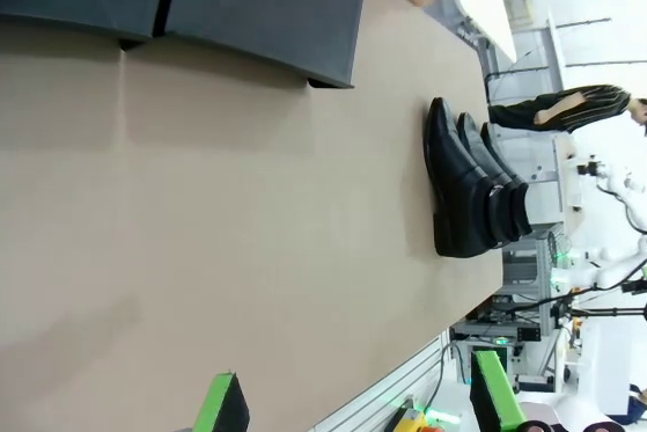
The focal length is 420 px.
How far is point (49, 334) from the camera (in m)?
0.226
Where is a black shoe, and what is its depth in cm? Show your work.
Location: (461, 184)
Edges: (451, 113), (468, 256)
Apparent span = √((468 - 451)² + (256 - 113)²) = 144 px
True span ≈ 24.3 cm
Depth = focal length · true span / apparent span = 420 · 24.3 / 144 = 70.9 cm
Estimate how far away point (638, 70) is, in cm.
280.0
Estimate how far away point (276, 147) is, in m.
0.404
